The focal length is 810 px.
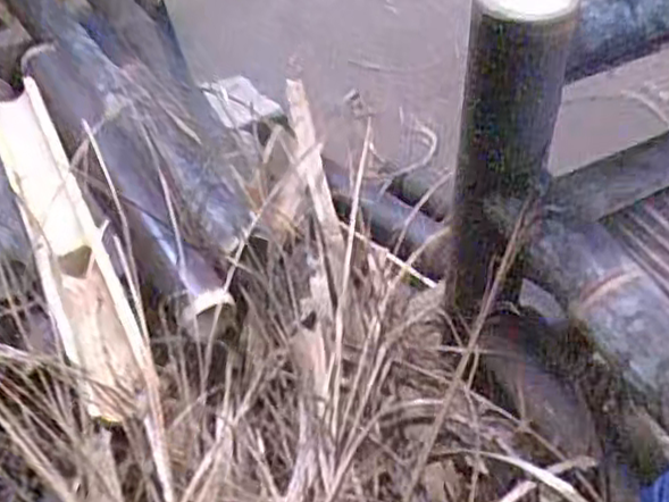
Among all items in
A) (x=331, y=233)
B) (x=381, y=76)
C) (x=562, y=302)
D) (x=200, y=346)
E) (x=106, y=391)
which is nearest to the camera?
(x=562, y=302)

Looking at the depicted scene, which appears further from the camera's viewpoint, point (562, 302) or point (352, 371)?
point (352, 371)

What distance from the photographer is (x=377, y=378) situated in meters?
0.847

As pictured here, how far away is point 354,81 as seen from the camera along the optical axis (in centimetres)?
163.5

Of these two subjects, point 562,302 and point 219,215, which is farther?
point 219,215

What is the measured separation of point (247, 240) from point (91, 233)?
17.5 centimetres

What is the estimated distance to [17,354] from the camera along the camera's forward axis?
737mm

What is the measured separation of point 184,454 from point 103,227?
240 millimetres

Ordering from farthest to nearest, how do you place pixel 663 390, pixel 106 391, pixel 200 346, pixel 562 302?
1. pixel 200 346
2. pixel 106 391
3. pixel 562 302
4. pixel 663 390

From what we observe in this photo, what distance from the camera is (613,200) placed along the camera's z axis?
70.6 cm

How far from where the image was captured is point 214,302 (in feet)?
2.689

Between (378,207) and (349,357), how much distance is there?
0.269 m

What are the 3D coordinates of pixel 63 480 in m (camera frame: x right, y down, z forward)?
(-0.244, 0.207, 0.732)

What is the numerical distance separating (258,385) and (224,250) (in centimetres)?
14.4

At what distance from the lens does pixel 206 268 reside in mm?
834

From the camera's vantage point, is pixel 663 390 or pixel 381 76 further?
pixel 381 76

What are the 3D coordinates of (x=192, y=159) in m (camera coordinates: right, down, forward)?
(-0.161, -0.104, 0.917)

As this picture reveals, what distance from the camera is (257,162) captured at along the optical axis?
37.82 inches

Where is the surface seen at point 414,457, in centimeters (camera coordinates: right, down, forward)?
(7.8, 20.2, 79.7)

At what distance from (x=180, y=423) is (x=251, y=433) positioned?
0.233 ft

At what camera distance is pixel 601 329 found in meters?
0.628

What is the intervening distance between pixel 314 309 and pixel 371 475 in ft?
0.648

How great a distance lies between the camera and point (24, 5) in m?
1.110
